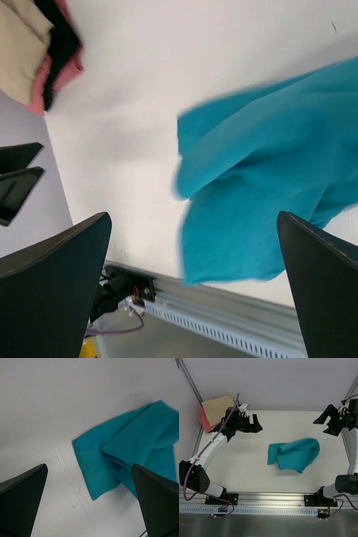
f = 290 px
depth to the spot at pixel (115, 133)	0.685m
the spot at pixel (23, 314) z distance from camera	0.075m
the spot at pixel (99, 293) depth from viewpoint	0.710m
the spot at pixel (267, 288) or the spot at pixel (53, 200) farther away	the spot at pixel (53, 200)
